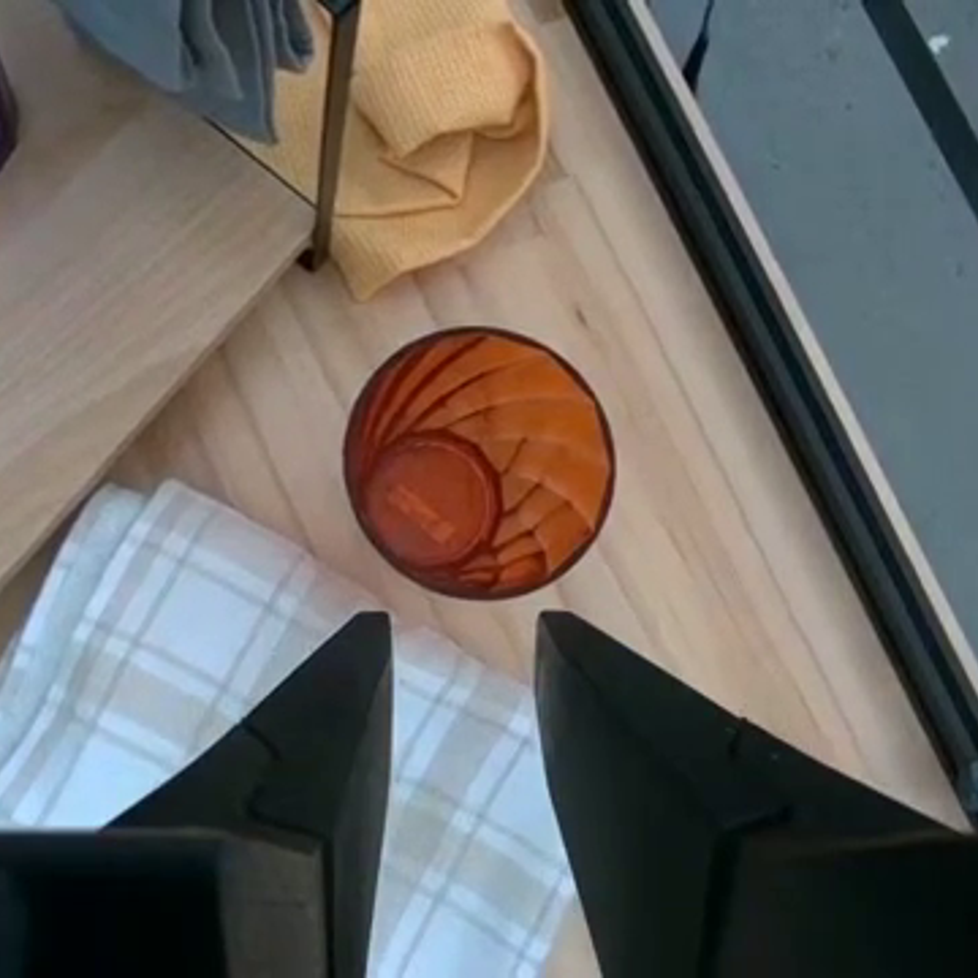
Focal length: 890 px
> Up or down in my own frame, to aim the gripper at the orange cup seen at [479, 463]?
down
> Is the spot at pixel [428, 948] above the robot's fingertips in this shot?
no
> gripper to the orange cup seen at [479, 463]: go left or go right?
right
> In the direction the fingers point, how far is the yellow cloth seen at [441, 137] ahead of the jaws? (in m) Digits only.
0.33
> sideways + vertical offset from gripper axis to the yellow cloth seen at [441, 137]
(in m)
0.01 right, 0.07 up
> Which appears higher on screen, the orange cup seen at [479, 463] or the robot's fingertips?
the orange cup seen at [479, 463]
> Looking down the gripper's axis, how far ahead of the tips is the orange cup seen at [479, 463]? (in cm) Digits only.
28
